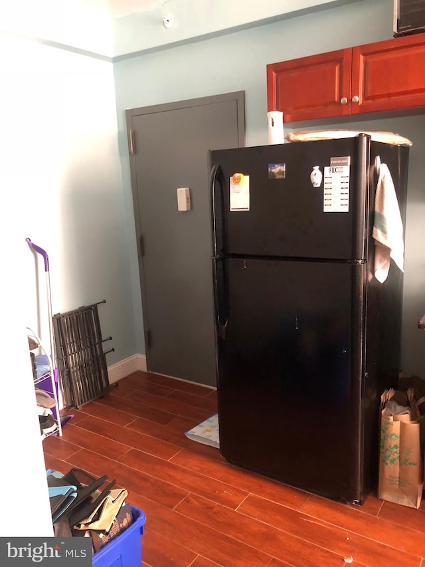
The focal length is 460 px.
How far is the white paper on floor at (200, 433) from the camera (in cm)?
280.3
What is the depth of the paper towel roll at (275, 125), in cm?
222.9
